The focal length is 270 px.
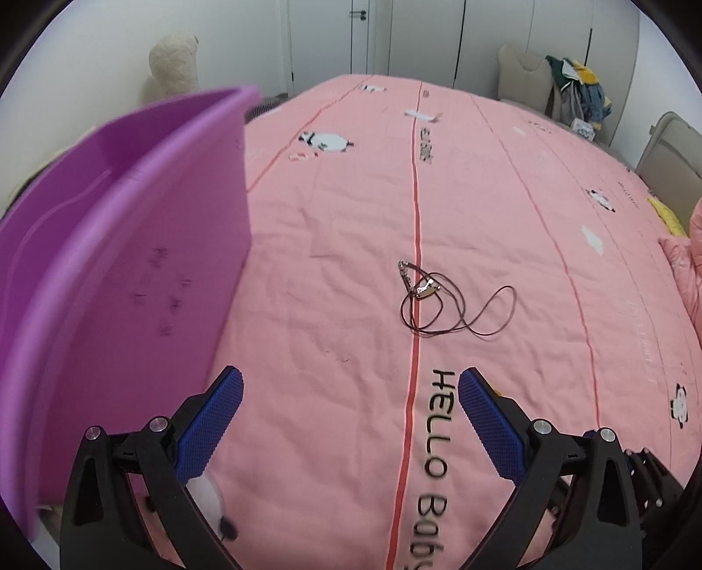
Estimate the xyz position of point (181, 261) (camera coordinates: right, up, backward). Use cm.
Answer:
(-10.7, 2.0, -14.5)

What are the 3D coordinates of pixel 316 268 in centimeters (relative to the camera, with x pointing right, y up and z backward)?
(-3.8, 2.7, -28.8)

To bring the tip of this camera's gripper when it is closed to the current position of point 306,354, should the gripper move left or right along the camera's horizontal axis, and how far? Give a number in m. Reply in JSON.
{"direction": "left", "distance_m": 0.039}

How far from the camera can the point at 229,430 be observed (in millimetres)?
186

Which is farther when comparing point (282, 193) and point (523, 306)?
point (282, 193)

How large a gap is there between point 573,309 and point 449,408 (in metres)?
0.236

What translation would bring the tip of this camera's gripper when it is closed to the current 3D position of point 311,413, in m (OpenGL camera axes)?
(-0.033, -0.063, -0.073)

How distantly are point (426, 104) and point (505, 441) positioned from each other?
96.3 centimetres

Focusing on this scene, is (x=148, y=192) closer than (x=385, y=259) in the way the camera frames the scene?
Yes

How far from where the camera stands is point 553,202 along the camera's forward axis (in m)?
0.422

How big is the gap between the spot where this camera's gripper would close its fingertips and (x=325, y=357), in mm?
107

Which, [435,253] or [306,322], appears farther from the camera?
[435,253]

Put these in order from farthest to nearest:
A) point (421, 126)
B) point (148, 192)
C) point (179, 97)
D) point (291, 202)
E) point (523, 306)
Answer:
point (421, 126) → point (291, 202) → point (523, 306) → point (179, 97) → point (148, 192)

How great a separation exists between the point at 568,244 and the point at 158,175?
528 millimetres

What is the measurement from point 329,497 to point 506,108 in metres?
1.465

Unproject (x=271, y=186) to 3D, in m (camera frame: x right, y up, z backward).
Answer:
(-0.120, 0.161, -0.369)

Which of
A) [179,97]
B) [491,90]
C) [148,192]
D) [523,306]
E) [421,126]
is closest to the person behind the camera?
[148,192]

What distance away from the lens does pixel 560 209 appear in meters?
0.411

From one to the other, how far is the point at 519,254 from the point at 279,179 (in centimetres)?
37.2

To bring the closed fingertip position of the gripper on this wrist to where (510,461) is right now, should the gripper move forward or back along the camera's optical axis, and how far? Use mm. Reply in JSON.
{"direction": "back", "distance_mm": 71}

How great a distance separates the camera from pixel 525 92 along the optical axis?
1.137 m

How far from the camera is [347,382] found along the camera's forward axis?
8.71 inches

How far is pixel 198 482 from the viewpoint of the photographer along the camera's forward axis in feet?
0.501

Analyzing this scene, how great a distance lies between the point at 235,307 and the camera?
0.255 m

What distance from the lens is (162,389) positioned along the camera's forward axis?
0.435ft

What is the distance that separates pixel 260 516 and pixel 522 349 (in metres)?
0.293

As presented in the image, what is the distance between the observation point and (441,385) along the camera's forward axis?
0.223m
